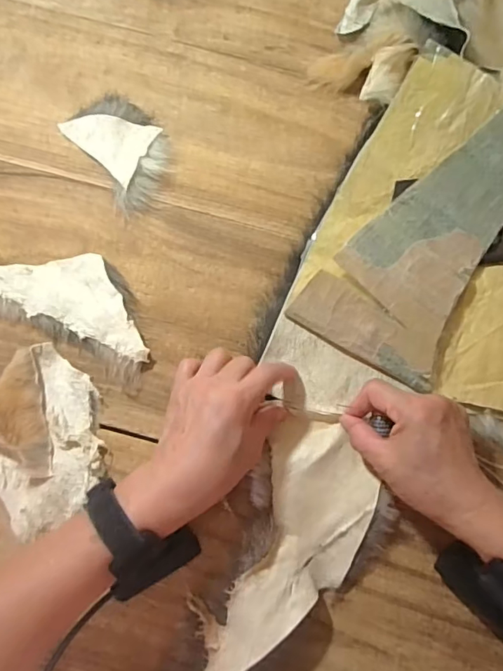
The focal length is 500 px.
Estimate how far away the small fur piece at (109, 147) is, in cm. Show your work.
Endpoints: (76, 112), (148, 206)
Actual size ~ 11.8 cm
Apparent size = sqrt((148 - 76)**2 + (206 - 112)**2) = 118 px
Distance = focal length * actual size / apparent size = 500 * 11.8 / 118 = 50.0 cm
